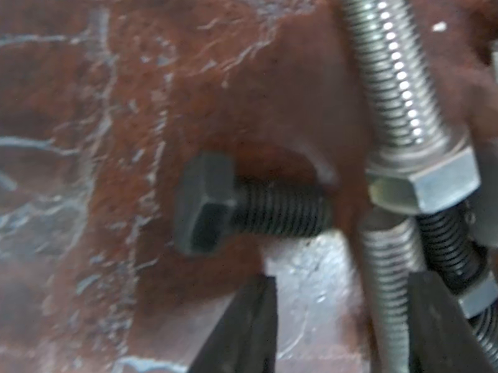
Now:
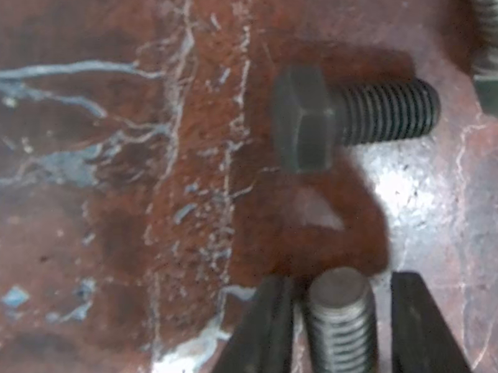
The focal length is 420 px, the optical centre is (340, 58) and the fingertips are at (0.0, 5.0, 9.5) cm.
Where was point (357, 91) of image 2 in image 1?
[261, 186]
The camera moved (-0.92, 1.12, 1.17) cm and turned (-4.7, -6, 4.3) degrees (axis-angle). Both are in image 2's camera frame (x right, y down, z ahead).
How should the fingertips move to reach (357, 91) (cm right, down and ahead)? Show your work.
In image 1: (261, 186)
Lens distortion: small, but non-square pixels can throw off triangulation
Depth by eye ≈ 7.9 cm
Right of the camera = (x − centre x) × depth / focal length = (357 − 340) × 7.9 / 420 = 0.3 cm
Down from the camera = (y − centre y) × depth / focal length = (91 − 58) × 7.9 / 420 = 0.6 cm
From the fingertips = (right, down, depth) − fingertips = (0.3, 0.6, 7.9) − (0.0, 5.0, 9.5) = (0.3, -4.4, -1.6) cm
Would the fingertips close on that exact spot? no
